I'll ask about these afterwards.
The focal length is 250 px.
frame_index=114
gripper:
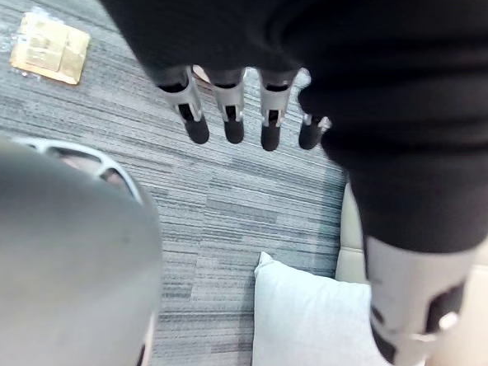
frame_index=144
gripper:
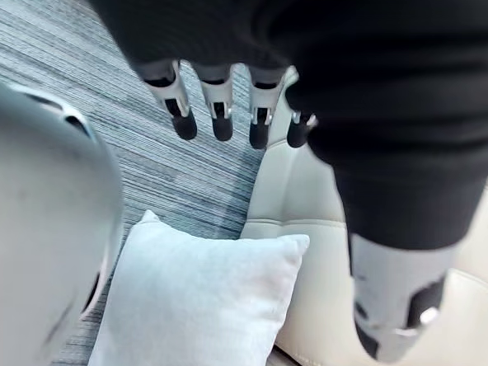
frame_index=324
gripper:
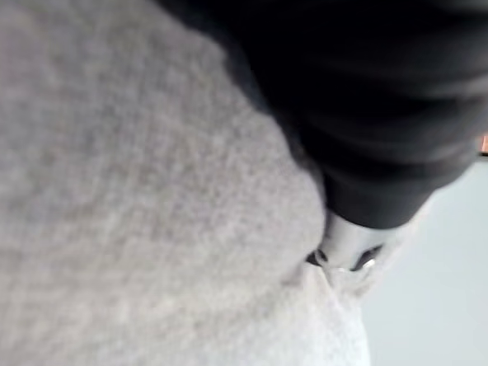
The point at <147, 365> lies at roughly 0.065 m from the camera.
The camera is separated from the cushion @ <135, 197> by 0.061 m.
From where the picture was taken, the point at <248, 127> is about 0.077 m away.
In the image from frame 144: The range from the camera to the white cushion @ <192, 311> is 0.311 m.
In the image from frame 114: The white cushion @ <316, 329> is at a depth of 0.475 m.
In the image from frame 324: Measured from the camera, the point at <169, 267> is 0.069 m away.
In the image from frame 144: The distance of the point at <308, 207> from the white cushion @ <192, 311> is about 0.239 m.
